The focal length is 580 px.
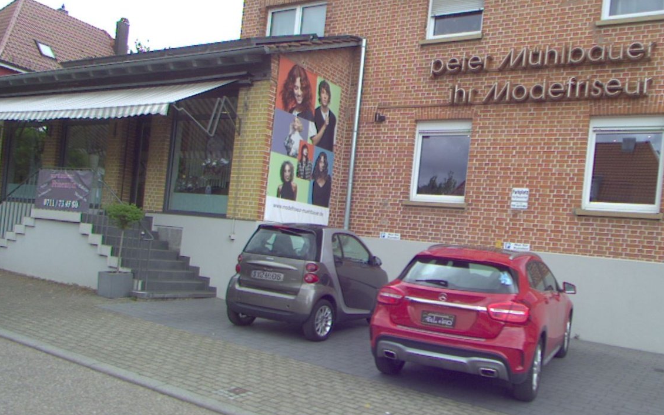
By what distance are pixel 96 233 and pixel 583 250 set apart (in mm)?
8943

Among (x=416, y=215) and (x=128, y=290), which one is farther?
(x=416, y=215)

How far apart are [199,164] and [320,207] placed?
290cm

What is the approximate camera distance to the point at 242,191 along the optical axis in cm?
1138

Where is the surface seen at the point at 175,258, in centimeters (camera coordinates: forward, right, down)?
(1209, -313, 100)

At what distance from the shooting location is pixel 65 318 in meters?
8.30

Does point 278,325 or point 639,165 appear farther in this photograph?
point 639,165

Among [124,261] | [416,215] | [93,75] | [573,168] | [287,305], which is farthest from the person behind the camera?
[93,75]

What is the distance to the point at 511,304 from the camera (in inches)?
212

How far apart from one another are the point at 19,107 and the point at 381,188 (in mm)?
8351

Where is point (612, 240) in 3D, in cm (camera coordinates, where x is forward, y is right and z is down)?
(956, 484, 54)

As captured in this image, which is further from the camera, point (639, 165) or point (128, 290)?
point (639, 165)

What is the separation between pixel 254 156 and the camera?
11290mm

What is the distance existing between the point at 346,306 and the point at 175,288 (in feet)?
12.8

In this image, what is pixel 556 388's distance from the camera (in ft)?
20.6

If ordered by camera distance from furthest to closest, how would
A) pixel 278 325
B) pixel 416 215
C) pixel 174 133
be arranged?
pixel 174 133 > pixel 416 215 > pixel 278 325

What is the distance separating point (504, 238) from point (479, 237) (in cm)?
51

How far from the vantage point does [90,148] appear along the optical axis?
1779 cm

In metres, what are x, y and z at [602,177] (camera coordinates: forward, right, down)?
(14.00, 6.75, -0.74)

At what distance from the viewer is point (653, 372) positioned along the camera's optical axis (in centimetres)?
740

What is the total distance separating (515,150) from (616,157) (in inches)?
186

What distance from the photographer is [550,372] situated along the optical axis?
23.3 feet

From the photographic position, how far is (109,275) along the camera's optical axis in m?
10.2
